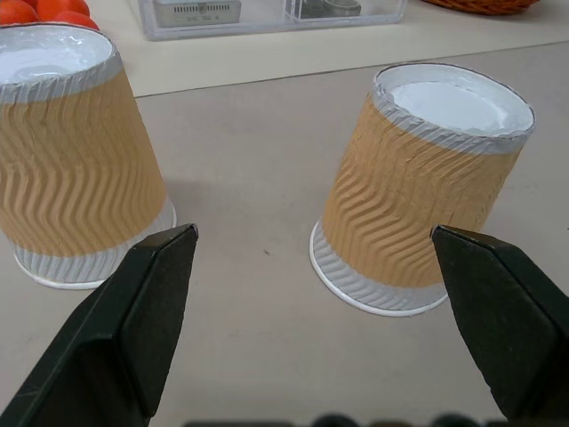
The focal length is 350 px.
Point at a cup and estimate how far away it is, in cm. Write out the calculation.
Pixel: (84, 196)
Edges: (88, 29), (88, 287)
Span in the image = 287 − 29 = 258 px
Physical span ≈ 10.5 cm
Depth = focal length × physical span / span in the image = 350 × 10.5 / 258 = 14.2 cm
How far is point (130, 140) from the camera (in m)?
0.14
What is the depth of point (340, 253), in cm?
15.5
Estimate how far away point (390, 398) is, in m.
0.13
